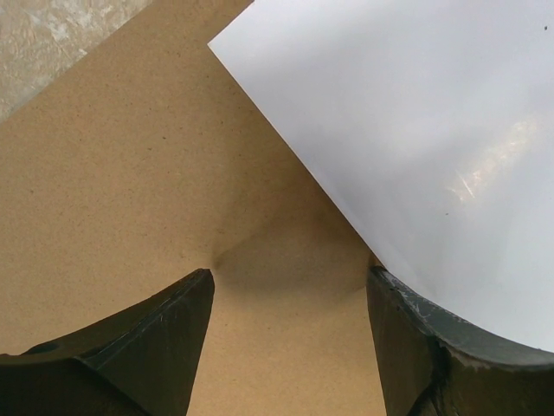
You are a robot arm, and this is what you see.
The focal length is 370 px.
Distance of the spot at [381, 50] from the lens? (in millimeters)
about 106mm
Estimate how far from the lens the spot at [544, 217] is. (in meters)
about 0.117m
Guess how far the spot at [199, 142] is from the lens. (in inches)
about 5.5in
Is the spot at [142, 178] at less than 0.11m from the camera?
no
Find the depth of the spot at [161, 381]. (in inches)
about 3.8in
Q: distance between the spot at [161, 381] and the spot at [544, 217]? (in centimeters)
about 12.8cm
